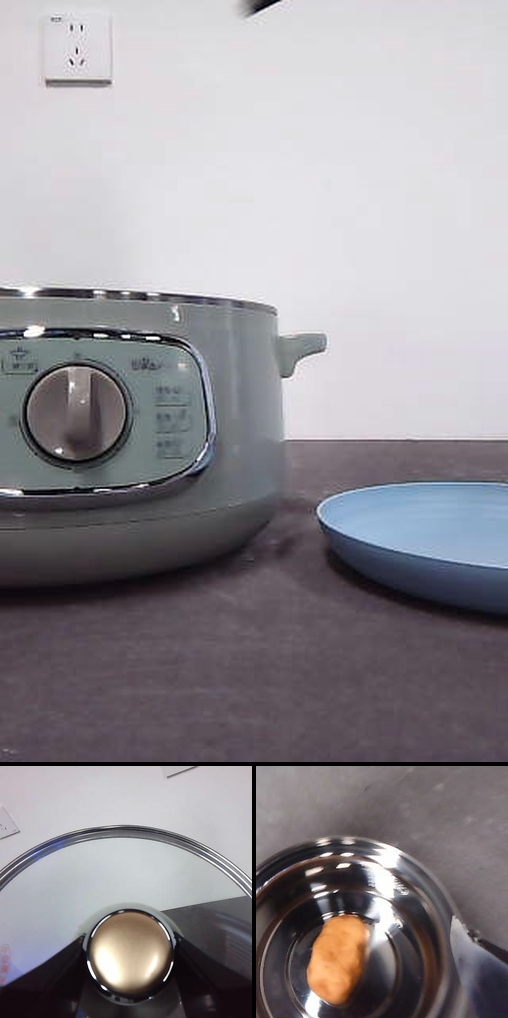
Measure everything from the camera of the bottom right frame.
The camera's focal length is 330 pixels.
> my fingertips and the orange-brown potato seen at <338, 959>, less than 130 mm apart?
No
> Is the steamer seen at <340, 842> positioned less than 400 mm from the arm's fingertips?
Yes
